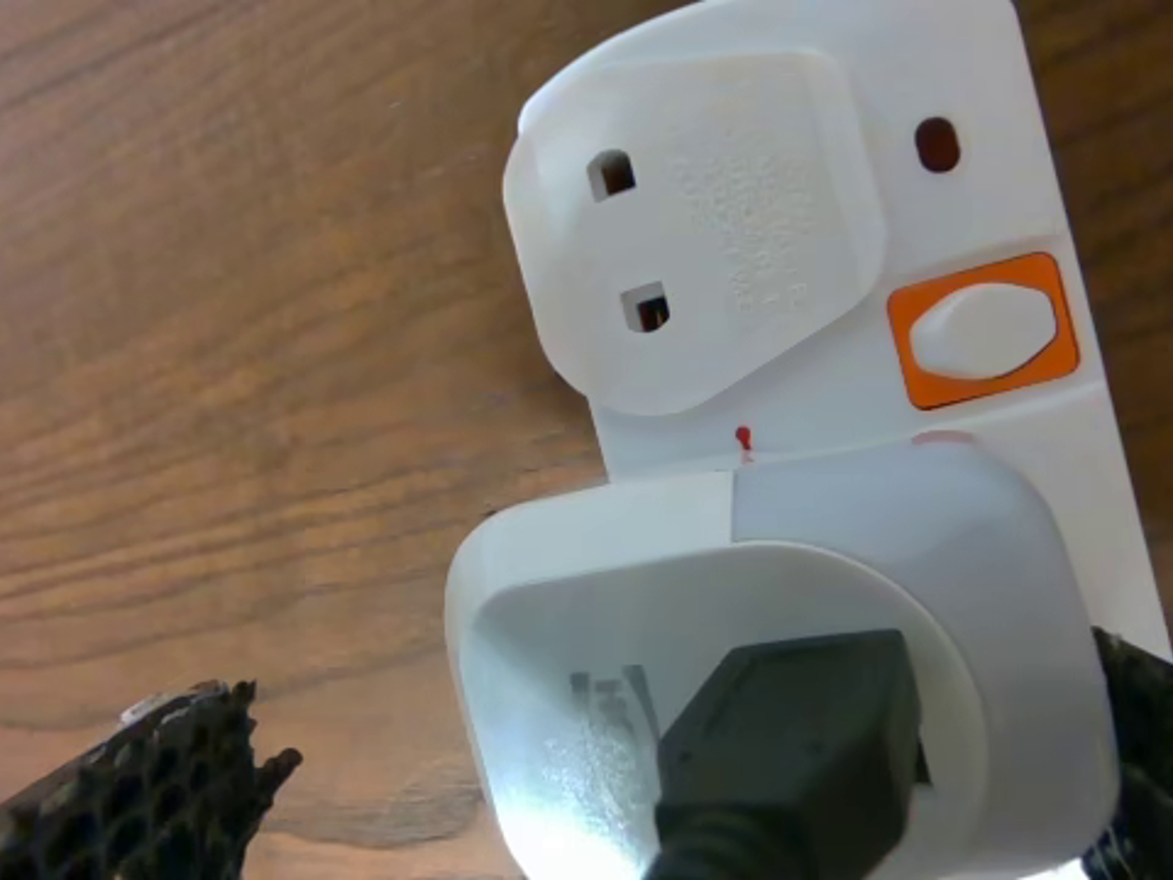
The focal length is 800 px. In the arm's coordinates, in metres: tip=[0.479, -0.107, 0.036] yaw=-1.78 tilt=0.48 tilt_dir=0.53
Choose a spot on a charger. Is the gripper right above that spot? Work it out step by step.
Charger: at (788, 729)
Spot straight below the gripper: (611, 727)
Gap right in the image: about 0.025 m
Gap up in the image: about 0.018 m
Image right, in the arm's axes = (cos(yaw), sin(yaw)) = (cos(-1.78), sin(-1.78)) = (-0.208, -0.978)
Image up, in the arm's axes = (-sin(yaw), cos(yaw)) = (0.978, -0.208)
Move = gap right * image right + gap up * image up = 0.025 * (-0.208, -0.978) + 0.018 * (0.978, -0.208) = (0.012, -0.028) m
New position = tip + move = (0.479, -0.107) + (0.012, -0.028) = (0.491, -0.135) m
Length of the move = sqrt(0.012^2 + (-0.028)^2) = 0.030 m
Lined up (within 0.02 m)? 0.030 >= 0.02, so no
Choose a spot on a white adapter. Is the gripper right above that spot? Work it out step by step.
White adapter: at (819, 575)
Spot straight below the gripper: (611, 727)
Gap right in the image: about 0.026 m
Gap up in the image: about 0.024 m
Image right, in the arm's axes = (cos(yaw), sin(yaw)) = (cos(-1.78), sin(-1.78)) = (-0.208, -0.978)
Image up, in the arm's axes = (-sin(yaw), cos(yaw)) = (0.978, -0.208)
Move = gap right * image right + gap up * image up = 0.026 * (-0.208, -0.978) + 0.024 * (0.978, -0.208) = (0.018, -0.030) m
New position = tip + move = (0.479, -0.107) + (0.018, -0.030) = (0.497, -0.137) m
Length of the move = sqrt(0.018^2 + (-0.030)^2) = 0.035 m
Lined up (within 0.02 m)? 0.035 >= 0.02, so no
